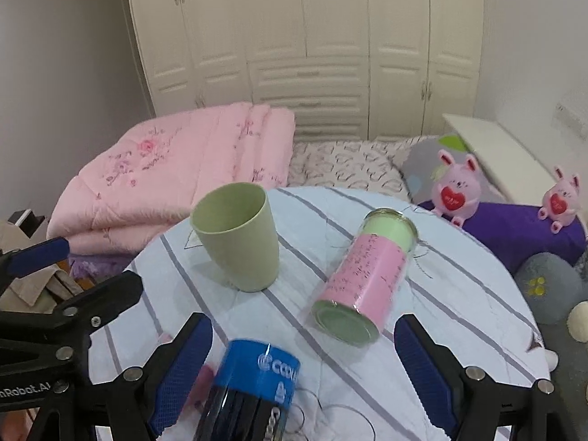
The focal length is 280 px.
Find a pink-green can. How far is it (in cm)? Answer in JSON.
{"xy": [363, 279], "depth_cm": 22.8}
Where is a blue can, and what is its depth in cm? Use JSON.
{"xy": [248, 410], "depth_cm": 16.2}
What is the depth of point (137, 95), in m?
2.627
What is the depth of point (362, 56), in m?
1.426
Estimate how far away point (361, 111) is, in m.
1.696
